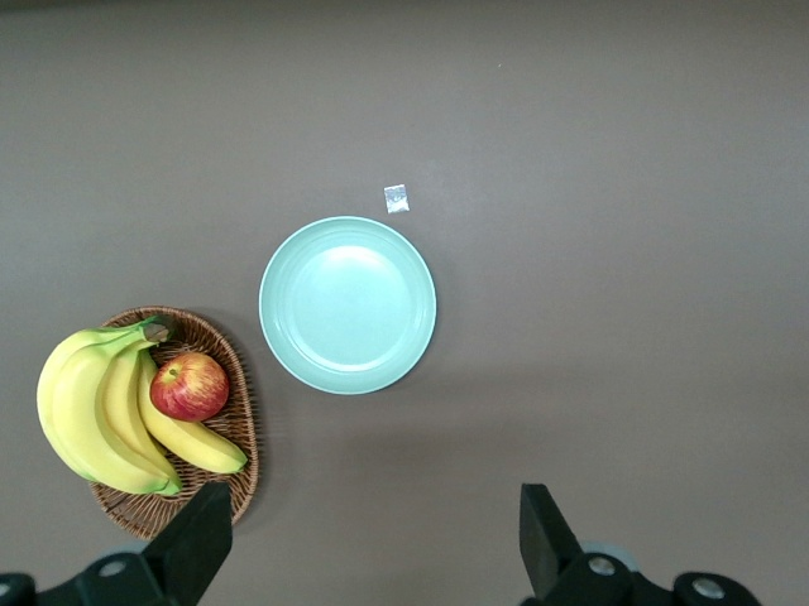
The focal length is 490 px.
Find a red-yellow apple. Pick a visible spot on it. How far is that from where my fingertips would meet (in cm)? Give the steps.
Where the fingertips would meet: at (377, 493), depth ≈ 16.4 cm
Red-yellow apple: at (190, 385), depth ≈ 51.3 cm
Ahead = object depth − fingertip depth = 51.3 − 16.4 = 34.9 cm
Right of the fingertips ≈ -21.9 cm
Down from the fingertips ≈ 1.9 cm
Total distance = √(ahead² + right² + down²) = √(34.9² + (-21.9)² + 1.9²) = 41.2 cm
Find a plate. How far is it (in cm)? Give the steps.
Position in the image: (346, 296)
Edge pixels: (347, 216), (347, 394)
Span in the image = 394 − 216 = 178 px
Real span ≈ 19.9 cm
Distance = focal length × real span ÷ span in the image = 490 × 19.9 ÷ 178 = 54.8 cm
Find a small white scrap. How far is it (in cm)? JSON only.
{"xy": [395, 195], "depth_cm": 55.5}
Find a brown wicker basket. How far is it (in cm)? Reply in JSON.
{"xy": [144, 514], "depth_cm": 58.6}
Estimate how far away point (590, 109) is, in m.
0.54
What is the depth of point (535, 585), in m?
0.13
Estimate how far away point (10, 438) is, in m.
0.60
